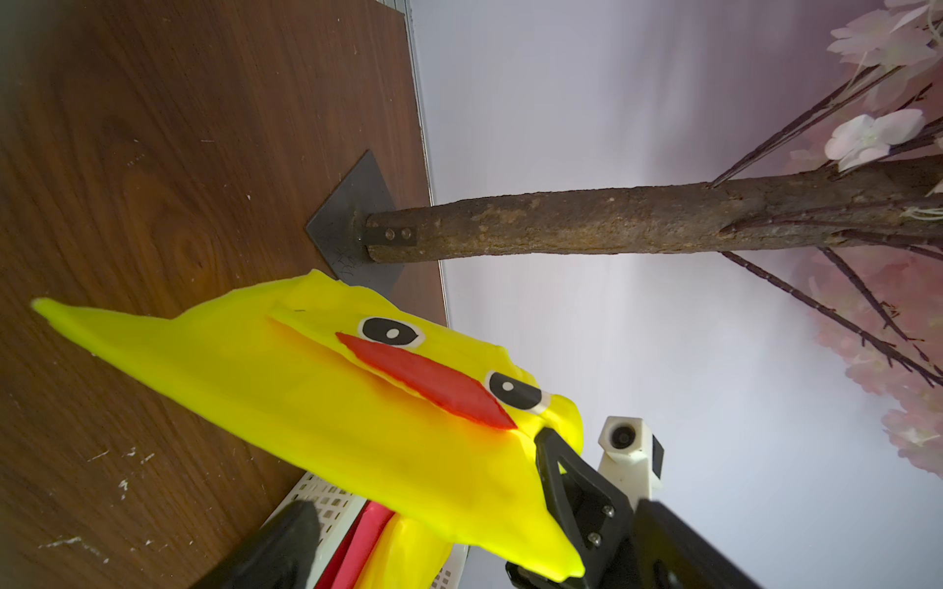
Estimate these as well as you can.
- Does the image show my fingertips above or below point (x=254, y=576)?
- The fingertips appear above point (x=254, y=576) in the image.
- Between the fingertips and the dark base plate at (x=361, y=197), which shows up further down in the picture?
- The fingertips are further down in the picture.
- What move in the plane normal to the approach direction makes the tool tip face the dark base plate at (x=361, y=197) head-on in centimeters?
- About 12.8 cm left and 2.6 cm up.
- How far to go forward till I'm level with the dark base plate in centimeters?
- About 33.9 cm.
